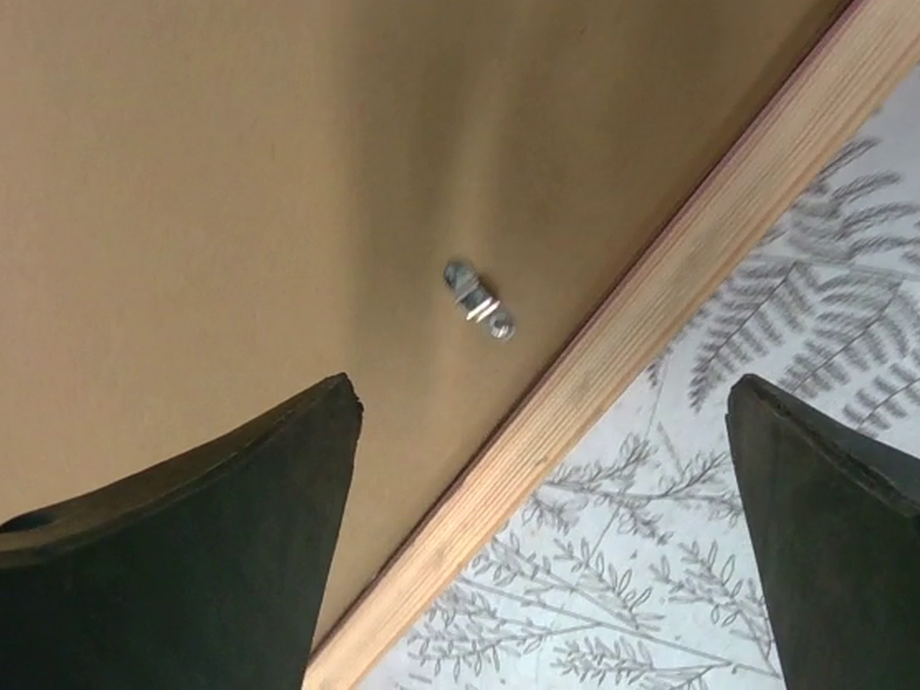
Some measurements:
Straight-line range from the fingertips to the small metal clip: 40 millimetres.
